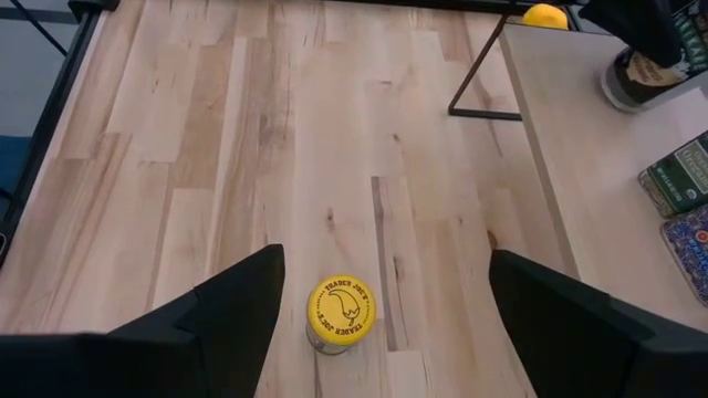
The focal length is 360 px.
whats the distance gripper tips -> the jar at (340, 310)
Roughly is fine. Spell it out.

six inches

